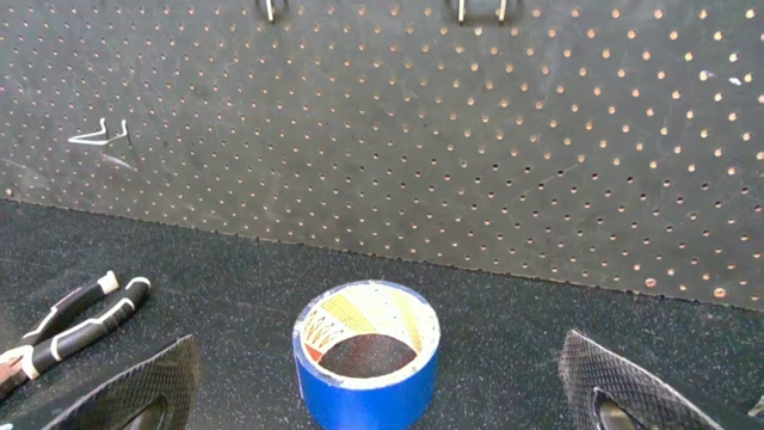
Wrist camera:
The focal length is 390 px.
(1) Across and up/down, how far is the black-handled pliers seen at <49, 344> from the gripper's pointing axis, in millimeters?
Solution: 244 millimeters to the left; 141 millimeters down.
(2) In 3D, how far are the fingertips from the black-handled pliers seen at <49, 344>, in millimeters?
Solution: 309 millimeters.
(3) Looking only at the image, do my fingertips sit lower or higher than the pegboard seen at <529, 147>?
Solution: Lower.
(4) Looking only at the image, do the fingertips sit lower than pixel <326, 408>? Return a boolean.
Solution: False.
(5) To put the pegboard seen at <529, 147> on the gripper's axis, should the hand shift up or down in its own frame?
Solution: Down.
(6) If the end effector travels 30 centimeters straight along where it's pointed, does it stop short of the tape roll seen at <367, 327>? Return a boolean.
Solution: False
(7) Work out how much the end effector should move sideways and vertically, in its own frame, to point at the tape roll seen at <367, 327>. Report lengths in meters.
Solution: 0.013 meters to the left; 0.140 meters down.
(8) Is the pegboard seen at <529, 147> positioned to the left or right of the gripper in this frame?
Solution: Right.
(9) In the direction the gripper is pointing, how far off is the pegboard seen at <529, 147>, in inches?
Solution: 9.1 inches.
